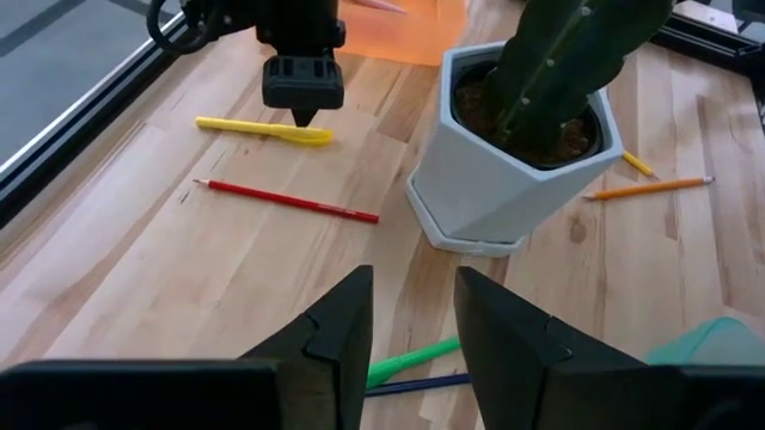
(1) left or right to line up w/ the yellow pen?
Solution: left
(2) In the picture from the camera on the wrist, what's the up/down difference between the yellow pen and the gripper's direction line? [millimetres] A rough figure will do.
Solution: up by 6 millimeters
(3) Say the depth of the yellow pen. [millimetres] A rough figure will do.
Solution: 392 millimeters
